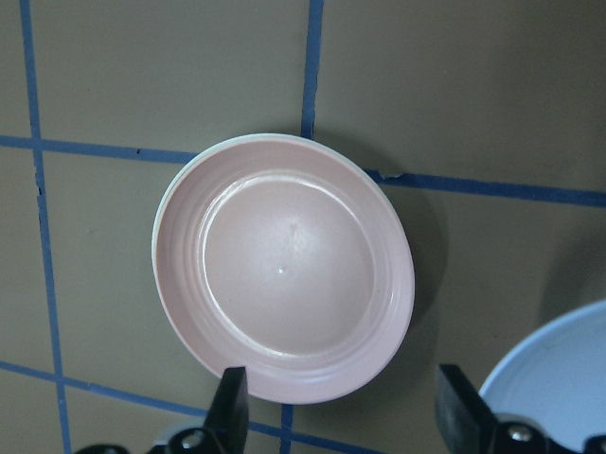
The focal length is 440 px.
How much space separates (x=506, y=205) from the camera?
300 millimetres

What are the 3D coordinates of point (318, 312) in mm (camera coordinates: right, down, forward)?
(10, 67, 349)

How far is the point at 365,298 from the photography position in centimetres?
33.3

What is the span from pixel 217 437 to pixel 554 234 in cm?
27.0

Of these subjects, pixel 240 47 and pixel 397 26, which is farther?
pixel 240 47

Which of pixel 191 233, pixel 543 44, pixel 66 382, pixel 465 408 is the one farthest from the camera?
pixel 66 382

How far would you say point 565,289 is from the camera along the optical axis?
0.304 meters

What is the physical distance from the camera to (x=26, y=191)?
0.402m

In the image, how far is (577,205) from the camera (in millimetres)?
289

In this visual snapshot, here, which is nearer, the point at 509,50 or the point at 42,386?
the point at 509,50

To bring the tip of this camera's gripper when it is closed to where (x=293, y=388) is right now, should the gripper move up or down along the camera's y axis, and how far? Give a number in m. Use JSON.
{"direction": "down", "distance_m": 0.073}

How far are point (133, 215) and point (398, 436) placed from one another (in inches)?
11.49

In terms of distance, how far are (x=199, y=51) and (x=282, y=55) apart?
0.214 ft

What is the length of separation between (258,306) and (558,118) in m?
0.254

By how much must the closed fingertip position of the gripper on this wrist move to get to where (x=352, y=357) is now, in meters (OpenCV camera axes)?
(0.024, 0.042, 0.181)

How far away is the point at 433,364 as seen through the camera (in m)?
0.343

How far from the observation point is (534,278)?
0.307 meters

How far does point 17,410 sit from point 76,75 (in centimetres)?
37.0

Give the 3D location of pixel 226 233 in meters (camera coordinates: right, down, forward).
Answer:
(-0.063, 0.003, 0.350)

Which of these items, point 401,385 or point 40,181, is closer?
point 401,385

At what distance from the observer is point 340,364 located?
0.348 m

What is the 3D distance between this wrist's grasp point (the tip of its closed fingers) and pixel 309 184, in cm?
17.9

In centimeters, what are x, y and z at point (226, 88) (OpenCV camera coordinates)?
(-5.9, -10.6, 33.0)

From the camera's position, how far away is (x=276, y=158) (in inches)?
12.22

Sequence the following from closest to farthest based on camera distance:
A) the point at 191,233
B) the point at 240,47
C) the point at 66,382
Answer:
the point at 240,47 → the point at 191,233 → the point at 66,382

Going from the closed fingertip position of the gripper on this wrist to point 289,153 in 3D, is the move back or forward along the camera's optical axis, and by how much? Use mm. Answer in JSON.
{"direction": "forward", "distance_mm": 145}

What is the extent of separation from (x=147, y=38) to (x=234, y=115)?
0.296ft
